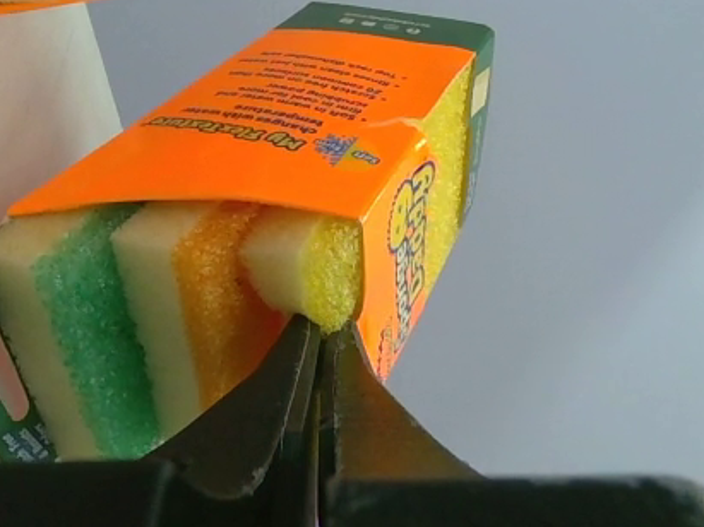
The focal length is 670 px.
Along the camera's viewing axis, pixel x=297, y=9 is 21.7 in out.
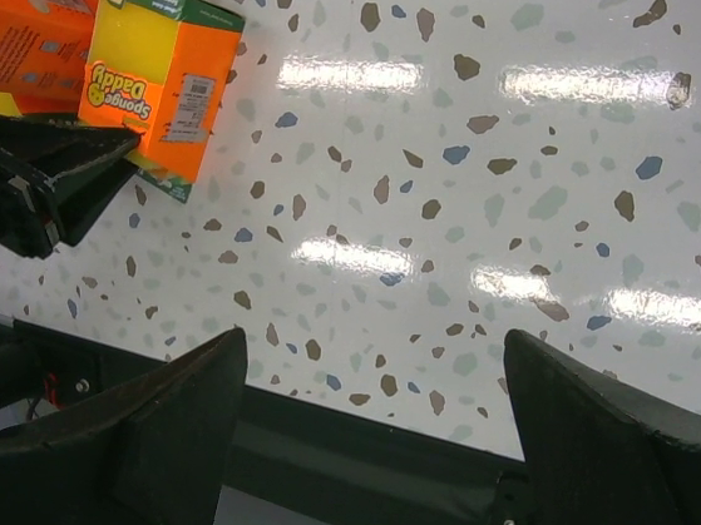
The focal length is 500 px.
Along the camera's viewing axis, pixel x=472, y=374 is 14.4 in out.
